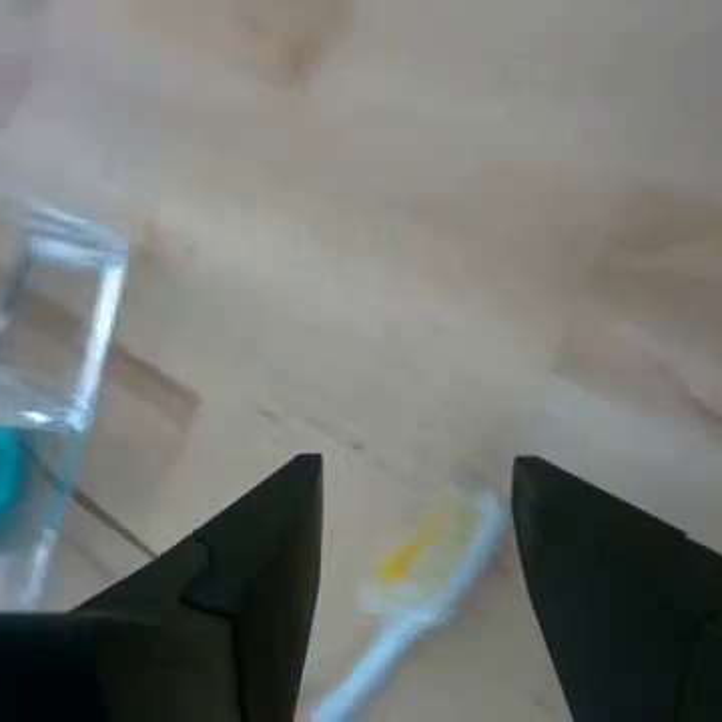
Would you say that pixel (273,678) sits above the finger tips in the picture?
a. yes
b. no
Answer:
b
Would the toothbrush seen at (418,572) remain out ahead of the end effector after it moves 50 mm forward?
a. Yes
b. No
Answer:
b
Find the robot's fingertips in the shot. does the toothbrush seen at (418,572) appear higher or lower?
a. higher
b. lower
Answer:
b
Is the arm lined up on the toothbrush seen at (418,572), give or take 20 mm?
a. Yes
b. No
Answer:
b
